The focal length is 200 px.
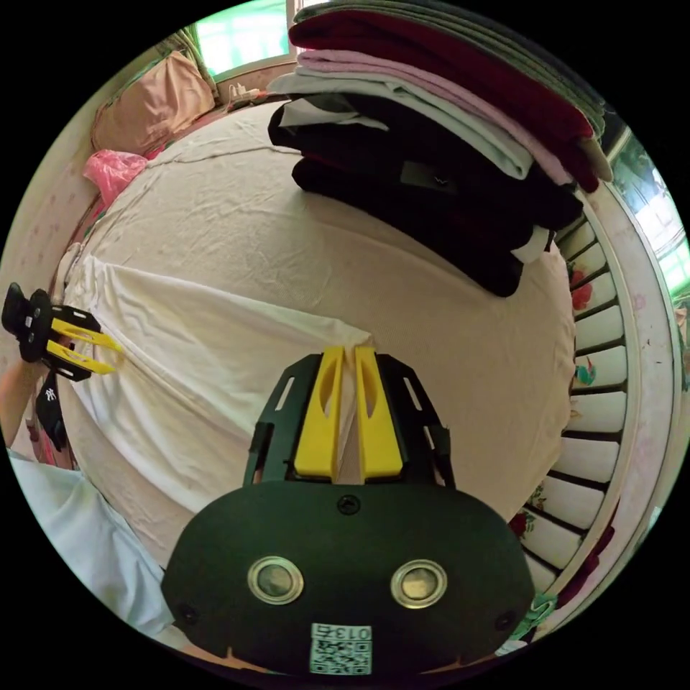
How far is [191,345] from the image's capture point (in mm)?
191

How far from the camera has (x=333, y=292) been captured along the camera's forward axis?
20.7cm

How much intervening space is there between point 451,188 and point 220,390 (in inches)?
12.76

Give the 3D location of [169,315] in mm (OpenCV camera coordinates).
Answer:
(-226, -46, 196)

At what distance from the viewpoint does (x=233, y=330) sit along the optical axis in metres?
0.196

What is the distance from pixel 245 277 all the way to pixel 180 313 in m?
0.098

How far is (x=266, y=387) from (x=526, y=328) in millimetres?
337

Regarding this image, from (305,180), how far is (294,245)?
0.364 feet

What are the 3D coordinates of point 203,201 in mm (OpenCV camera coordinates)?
(-246, -256, 233)

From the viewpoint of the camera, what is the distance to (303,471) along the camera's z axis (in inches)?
2.28

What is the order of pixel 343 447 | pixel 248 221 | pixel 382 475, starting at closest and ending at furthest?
pixel 382 475 < pixel 343 447 < pixel 248 221

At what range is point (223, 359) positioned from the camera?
0.622ft

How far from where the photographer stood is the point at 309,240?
21.8 centimetres

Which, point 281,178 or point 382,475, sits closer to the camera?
point 382,475

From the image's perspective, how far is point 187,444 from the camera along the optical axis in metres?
0.171

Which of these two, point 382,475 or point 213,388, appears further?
point 213,388

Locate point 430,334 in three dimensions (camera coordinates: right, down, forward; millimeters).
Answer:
(90, -19, 205)

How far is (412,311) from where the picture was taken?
0.683ft

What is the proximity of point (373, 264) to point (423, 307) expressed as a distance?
0.075 metres

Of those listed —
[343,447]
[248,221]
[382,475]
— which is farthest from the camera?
[248,221]

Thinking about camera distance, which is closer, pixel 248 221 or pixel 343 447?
pixel 343 447

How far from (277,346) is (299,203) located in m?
0.202

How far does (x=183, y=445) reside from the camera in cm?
17.0
